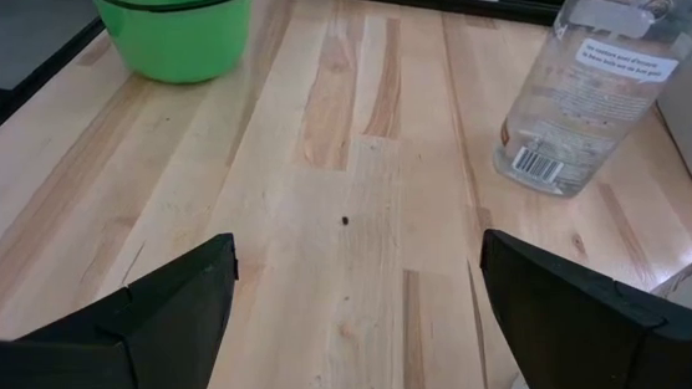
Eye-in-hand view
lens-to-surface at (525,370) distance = 91 mm
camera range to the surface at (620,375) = 65 mm
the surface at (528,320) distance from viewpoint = 88 mm
